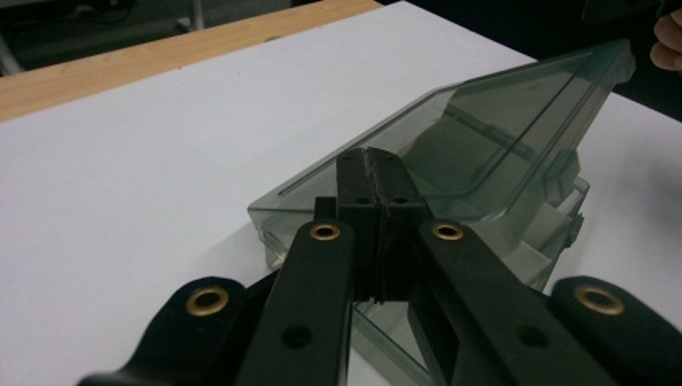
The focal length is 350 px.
<question>How much extra distance from the camera does pixel <317, 32> have compared with pixel <282, 110>? Reply in plain English.</question>
<answer>About 0.125 metres.</answer>
<question>Length of the straight line joining pixel <317, 32> and pixel <8, 192>? Reply in plain English.</question>
<answer>The distance is about 0.354 metres.</answer>
<question>Depth estimate for pixel <8, 192>, please. Reply in plain English.</question>
<answer>0.221 metres or so.</answer>
<question>Depth to pixel <61, 340>, please. Reply in plain English.</question>
<answer>It's roughly 0.169 metres from the lens.</answer>
<question>Find which of pixel <148, 100> and pixel <110, 365> lies farther from the camera. Reply in plain English.</question>
<answer>Pixel <148, 100>, it's more distant.</answer>
<question>Can you measure pixel <148, 100> to pixel <282, 110>? Reply in plain English.</question>
<answer>Around 0.115 metres, point to point.</answer>
<question>What's the depth to pixel <335, 135>? Reply in plain English.</question>
<answer>0.308 metres from the camera.</answer>
<question>Tell me how far it is between pixel <61, 340> and pixel <335, 135>. Reply in plain English.</question>
<answer>Estimated: 0.227 metres.</answer>
